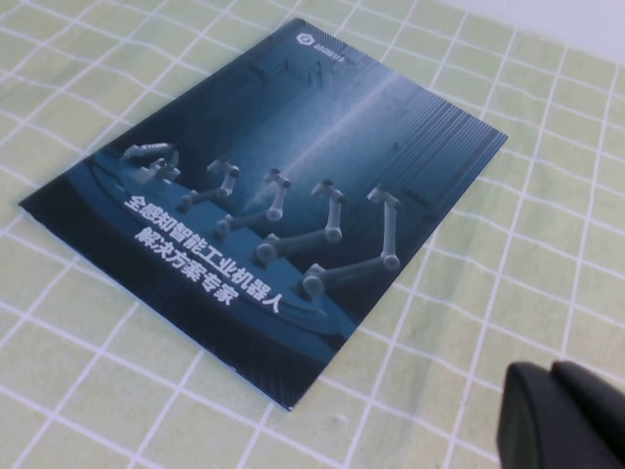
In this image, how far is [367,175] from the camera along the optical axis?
0.420 meters

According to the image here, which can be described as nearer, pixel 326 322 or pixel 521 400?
pixel 521 400

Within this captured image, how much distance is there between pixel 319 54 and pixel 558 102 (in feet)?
0.669

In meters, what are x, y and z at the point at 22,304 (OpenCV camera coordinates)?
(-0.160, 0.032, 0.332)

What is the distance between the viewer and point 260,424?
308 millimetres

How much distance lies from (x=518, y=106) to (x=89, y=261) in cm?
35.5

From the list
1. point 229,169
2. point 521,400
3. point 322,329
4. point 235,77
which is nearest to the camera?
point 521,400

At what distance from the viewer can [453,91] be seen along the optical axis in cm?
49.3

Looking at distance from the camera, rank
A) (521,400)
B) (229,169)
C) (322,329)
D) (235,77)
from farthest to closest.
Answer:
(235,77) → (229,169) → (322,329) → (521,400)

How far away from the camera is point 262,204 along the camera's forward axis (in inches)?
15.39

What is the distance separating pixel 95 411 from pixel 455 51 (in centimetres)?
41.5

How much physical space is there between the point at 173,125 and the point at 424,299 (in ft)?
0.701

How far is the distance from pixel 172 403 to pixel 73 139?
0.202 meters

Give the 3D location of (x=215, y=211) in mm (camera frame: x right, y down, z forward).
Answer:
(-62, -23, 383)

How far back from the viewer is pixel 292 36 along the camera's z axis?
505 mm

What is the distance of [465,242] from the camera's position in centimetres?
39.8

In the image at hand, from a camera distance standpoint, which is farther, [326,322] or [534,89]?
[534,89]

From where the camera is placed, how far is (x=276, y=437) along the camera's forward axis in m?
0.305

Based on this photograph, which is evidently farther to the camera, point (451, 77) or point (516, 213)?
point (451, 77)

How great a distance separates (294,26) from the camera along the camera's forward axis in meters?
0.514

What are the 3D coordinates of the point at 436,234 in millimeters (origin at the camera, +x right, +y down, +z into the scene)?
(84, -9, 399)

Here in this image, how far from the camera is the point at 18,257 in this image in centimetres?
34.8

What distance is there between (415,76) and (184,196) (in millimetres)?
231
